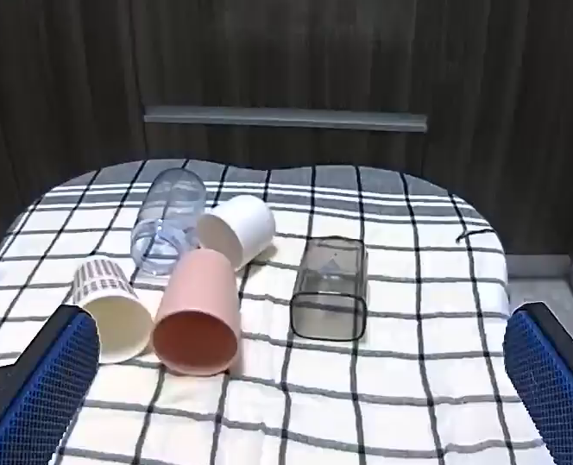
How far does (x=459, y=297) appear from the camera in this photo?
0.521 meters

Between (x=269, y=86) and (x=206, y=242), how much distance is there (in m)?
0.554

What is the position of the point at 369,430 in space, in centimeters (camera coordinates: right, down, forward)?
(6.4, 15.8, 39.8)

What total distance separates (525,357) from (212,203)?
1.962 ft

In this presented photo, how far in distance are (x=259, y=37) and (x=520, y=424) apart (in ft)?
2.717

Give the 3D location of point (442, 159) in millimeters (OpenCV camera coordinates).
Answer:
(328, -150, 1080)

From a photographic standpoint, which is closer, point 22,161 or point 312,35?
point 312,35

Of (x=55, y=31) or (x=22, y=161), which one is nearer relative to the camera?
(x=55, y=31)

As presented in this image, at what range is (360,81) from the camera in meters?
1.002

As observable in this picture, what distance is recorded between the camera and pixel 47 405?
0.287 feet

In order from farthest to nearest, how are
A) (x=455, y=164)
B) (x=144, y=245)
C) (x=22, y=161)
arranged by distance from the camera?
(x=22, y=161)
(x=455, y=164)
(x=144, y=245)

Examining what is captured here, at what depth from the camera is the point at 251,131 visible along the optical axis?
1.078 metres

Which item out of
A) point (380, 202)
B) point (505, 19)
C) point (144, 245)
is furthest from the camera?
point (505, 19)

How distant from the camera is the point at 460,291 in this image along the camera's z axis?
0.529m

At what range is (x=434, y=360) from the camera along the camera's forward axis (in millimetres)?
454

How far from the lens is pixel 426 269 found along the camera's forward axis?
56.1 cm

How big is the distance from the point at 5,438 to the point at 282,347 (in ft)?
1.355

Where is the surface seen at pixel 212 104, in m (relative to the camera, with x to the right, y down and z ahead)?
(-0.153, -0.260, 1.062)

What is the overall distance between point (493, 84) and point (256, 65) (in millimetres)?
473

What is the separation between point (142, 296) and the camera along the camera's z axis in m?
0.532

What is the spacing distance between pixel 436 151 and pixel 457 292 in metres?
0.606

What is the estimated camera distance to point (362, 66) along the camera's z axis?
984 mm

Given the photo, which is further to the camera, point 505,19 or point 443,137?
point 443,137
